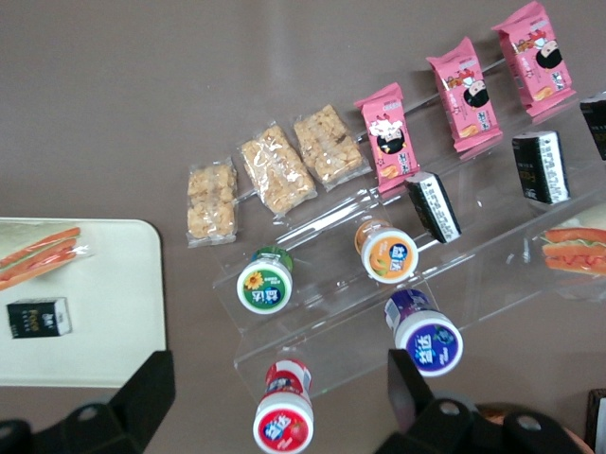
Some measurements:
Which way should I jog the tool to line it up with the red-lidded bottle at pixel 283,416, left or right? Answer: Left.
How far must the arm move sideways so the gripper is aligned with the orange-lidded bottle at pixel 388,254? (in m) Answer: Right: 0.089 m.
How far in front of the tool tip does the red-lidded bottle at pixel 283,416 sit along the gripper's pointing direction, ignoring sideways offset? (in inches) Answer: Approx. 6.0 in.
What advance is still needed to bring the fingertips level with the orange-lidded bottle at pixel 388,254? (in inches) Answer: Approx. 8.2 in.
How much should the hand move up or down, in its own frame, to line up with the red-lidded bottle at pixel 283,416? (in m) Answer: Down: 0.137 m.
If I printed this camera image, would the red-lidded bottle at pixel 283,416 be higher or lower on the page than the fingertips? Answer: Lower.
